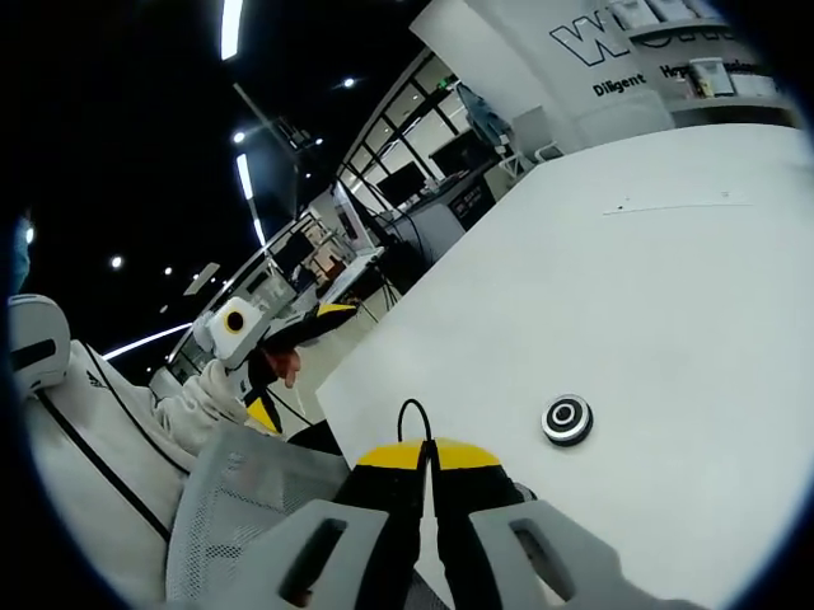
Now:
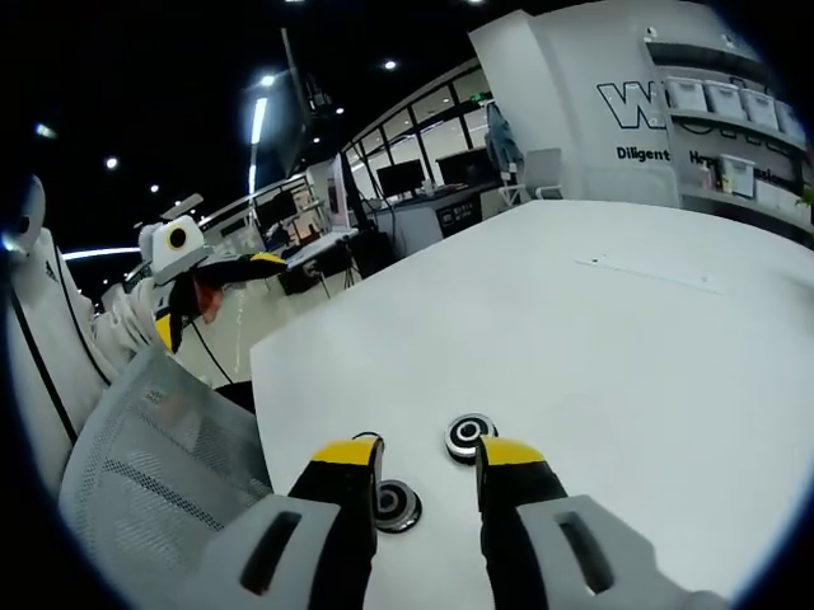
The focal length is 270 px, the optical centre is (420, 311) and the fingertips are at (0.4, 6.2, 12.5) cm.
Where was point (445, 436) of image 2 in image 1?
[542, 424]
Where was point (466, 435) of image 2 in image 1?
[562, 418]
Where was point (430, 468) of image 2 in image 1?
[532, 457]
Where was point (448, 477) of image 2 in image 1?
[553, 462]
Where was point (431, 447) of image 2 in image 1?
[529, 438]
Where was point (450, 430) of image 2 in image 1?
[546, 416]
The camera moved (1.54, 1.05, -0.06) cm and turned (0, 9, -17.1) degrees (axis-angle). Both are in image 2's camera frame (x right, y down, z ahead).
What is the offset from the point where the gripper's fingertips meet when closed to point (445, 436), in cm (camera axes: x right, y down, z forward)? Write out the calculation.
In image 1: (542, 424)
Lens distortion: too large to triangulate
Estimated depth ~ 20.2 cm
Right of the camera ~ 2.0 cm
Down from the camera ~ 10.1 cm
From the fingertips = (right, down, depth) - fingertips = (2.0, 10.1, 20.2) - (0.4, 6.2, 12.5) = (1.6, 3.9, 7.7) cm
If I closed now, would that point be between the fingertips? no
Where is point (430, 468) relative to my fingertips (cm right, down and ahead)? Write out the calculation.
In image 1: (532, 457)
Lens distortion: too large to triangulate
Estimated depth ~ 19.7 cm
Right of the camera ~ 0.8 cm
Down from the camera ~ 13.0 cm
From the fingertips = (right, down, depth) - fingertips = (0.8, 13.0, 19.7) - (0.4, 6.2, 12.5) = (0.4, 6.8, 7.2) cm
If I closed now, would that point be between the fingertips? no
